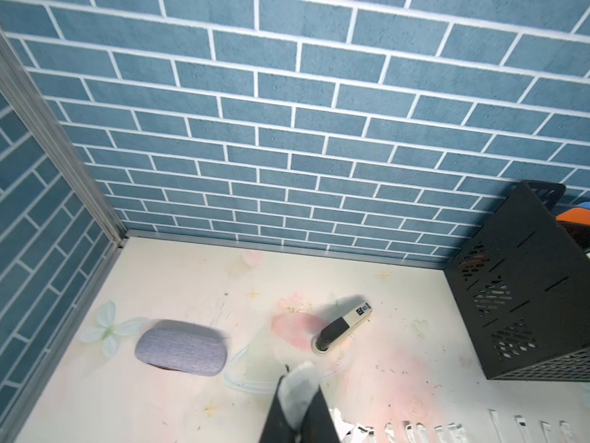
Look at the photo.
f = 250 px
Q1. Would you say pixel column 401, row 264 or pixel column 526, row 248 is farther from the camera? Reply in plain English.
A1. pixel column 401, row 264

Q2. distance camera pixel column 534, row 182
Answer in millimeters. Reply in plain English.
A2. Somewhere near 449 millimeters.

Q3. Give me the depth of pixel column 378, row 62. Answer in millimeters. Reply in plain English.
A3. About 366 millimeters from the camera.

